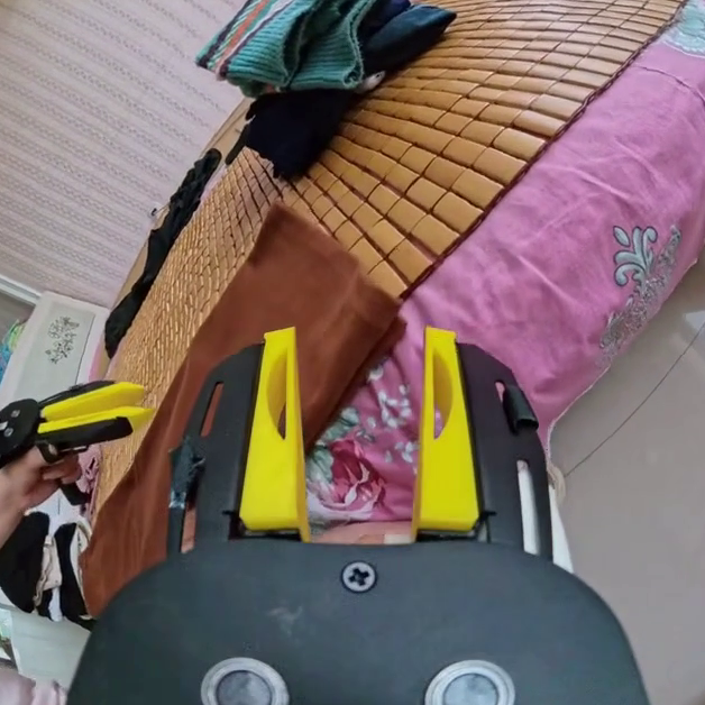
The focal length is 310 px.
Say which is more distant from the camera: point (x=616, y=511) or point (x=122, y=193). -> Point (x=122, y=193).
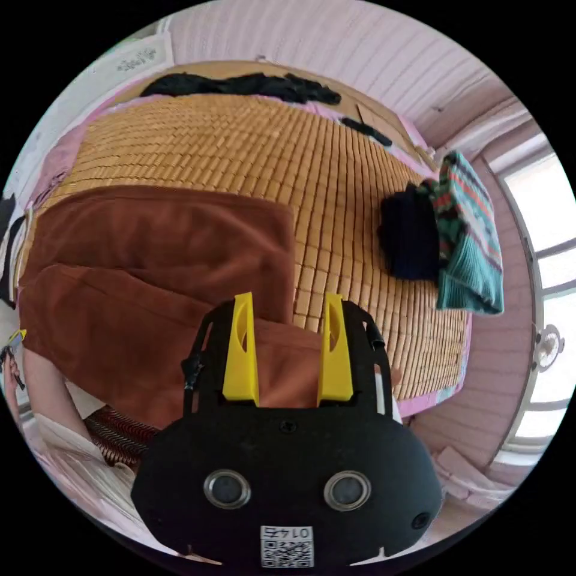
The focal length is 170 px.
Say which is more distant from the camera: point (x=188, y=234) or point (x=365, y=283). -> Point (x=365, y=283).
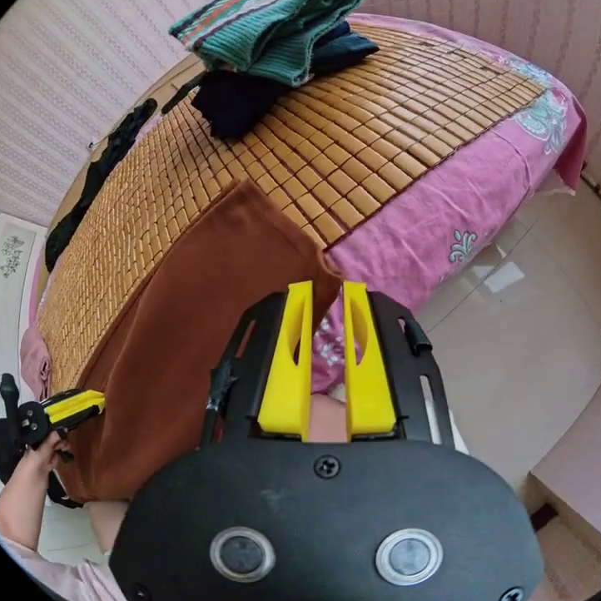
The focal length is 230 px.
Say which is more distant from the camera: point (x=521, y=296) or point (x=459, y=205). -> Point (x=521, y=296).
